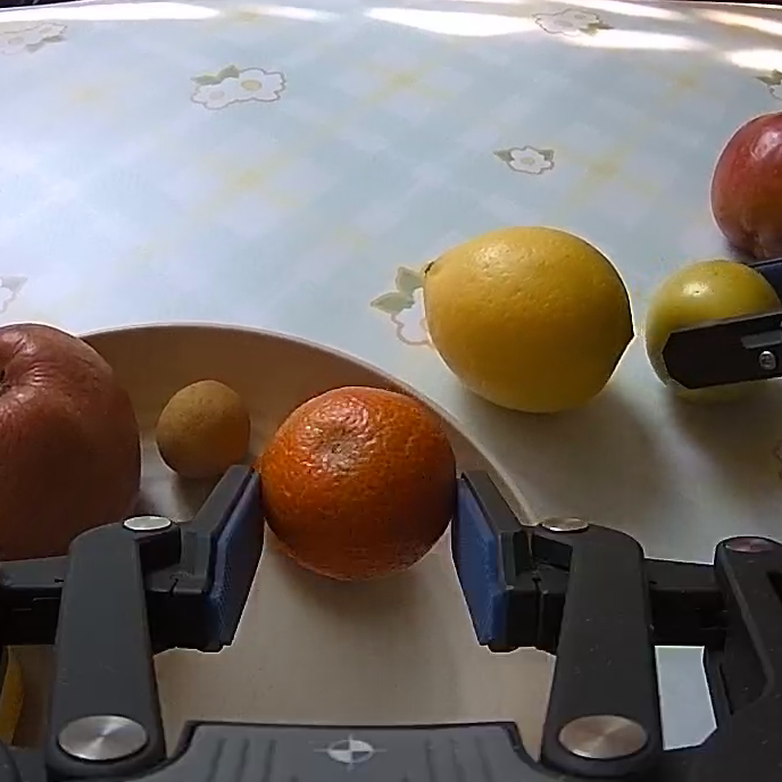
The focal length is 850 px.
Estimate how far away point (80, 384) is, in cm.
19.4
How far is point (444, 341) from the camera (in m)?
0.248
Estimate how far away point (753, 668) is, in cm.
6.9
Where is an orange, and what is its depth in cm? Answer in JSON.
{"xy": [358, 484], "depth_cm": 14.2}
